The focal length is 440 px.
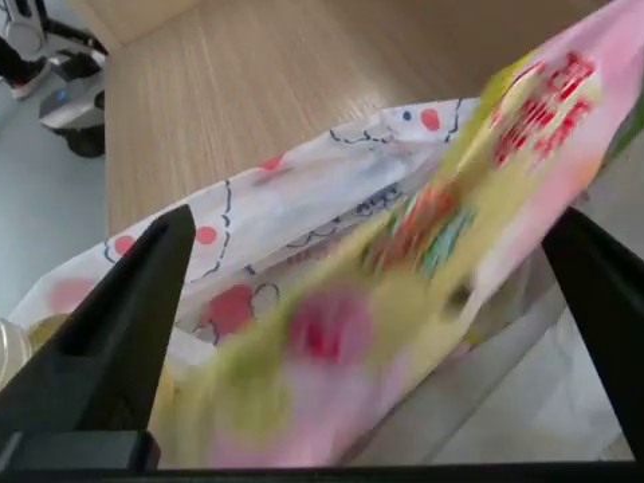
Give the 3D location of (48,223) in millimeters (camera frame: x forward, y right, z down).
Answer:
(1533, -958, -64)

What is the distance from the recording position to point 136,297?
89mm

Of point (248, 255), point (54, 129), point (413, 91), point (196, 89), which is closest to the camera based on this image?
point (248, 255)

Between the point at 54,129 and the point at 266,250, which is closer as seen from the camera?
the point at 266,250

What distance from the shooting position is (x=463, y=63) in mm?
364

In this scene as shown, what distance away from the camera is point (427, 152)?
263mm

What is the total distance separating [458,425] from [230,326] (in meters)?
0.151

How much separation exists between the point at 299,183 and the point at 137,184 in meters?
0.200

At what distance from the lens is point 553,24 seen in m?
0.357

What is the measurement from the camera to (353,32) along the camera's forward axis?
1.408 feet

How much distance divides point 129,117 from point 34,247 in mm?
1295

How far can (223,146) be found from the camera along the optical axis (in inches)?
15.44

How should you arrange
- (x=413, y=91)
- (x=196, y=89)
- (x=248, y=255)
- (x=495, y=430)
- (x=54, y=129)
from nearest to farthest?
(x=495, y=430) < (x=248, y=255) < (x=413, y=91) < (x=196, y=89) < (x=54, y=129)

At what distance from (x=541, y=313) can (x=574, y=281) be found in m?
0.122

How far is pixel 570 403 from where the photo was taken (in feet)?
0.578

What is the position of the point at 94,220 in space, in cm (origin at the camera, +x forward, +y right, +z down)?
(148.0, -76.9, -7.1)

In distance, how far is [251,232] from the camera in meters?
0.265

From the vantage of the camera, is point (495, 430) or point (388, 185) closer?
point (495, 430)

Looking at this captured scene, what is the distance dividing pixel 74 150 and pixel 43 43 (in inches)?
14.52

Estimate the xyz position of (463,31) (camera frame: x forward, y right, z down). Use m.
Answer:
(0.385, 0.126, -0.188)

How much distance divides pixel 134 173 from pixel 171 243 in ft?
1.111

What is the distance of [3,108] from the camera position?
6.896ft
